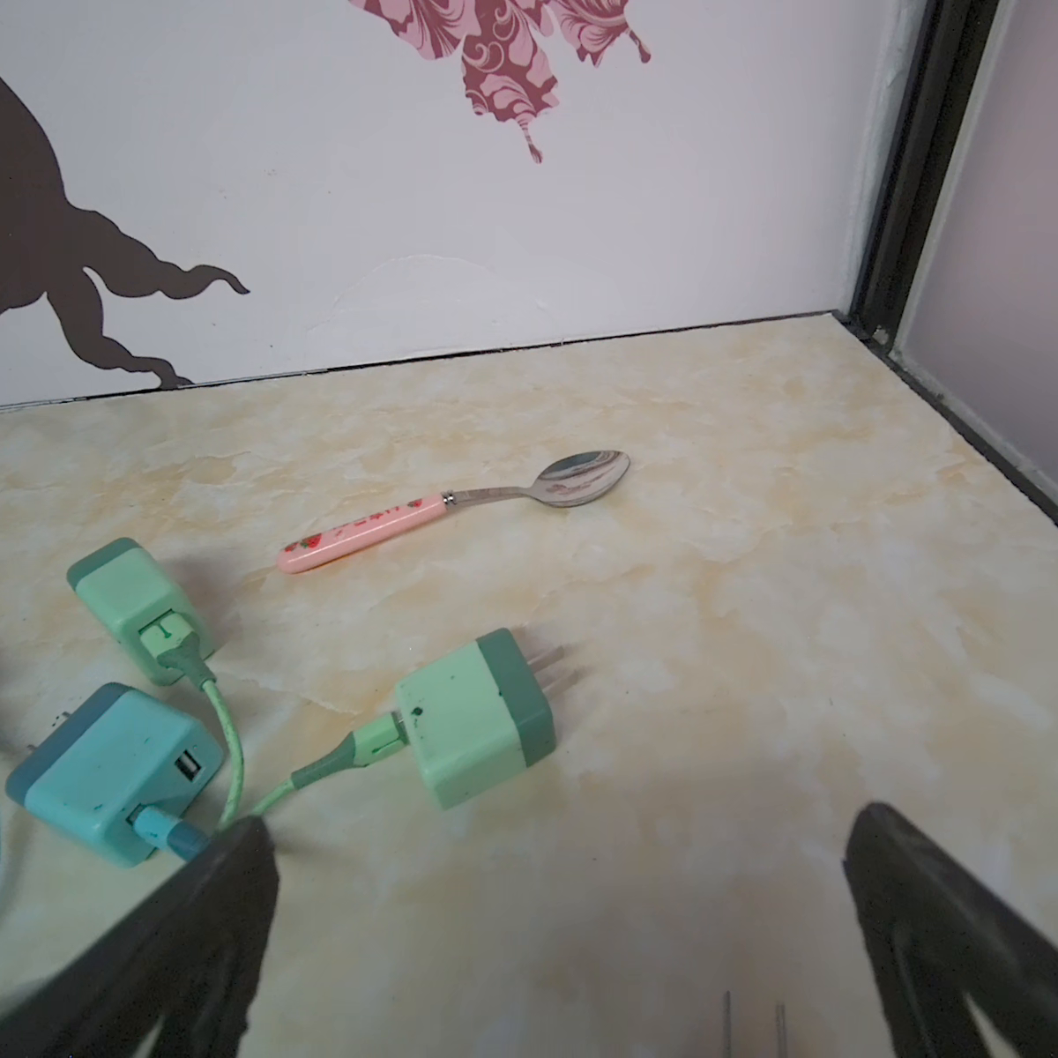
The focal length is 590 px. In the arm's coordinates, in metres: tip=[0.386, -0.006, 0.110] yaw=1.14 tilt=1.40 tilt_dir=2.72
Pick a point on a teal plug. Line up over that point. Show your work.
Teal plug: pixel (130, 755)
Going straight down, the gripper lands at: (594, 1047)
Offset right in the image ~ -0.147 m
Offset up in the image ~ 0.063 m
Image right, in the arm's axes = (cos(yaw), sin(yaw)) = (cos(1.14), sin(1.14)) = (0.418, 0.909)
Image up, in the arm's axes = (-sin(yaw), cos(yaw)) = (-0.909, 0.418)
Move = offset right * image right + offset up * image up = -0.147 * (0.418, 0.909) + 0.063 * (-0.909, 0.418) = (-0.119, -0.107) m
Goal = tip + move = (0.386, -0.006) + (-0.119, -0.107) = (0.267, -0.113) m
Distance to move = sqrt((-0.119)**2 + (-0.107)**2) = 0.160 m
Lined up to begin with (within 0.02 m)? 0.160 >= 0.02, so no
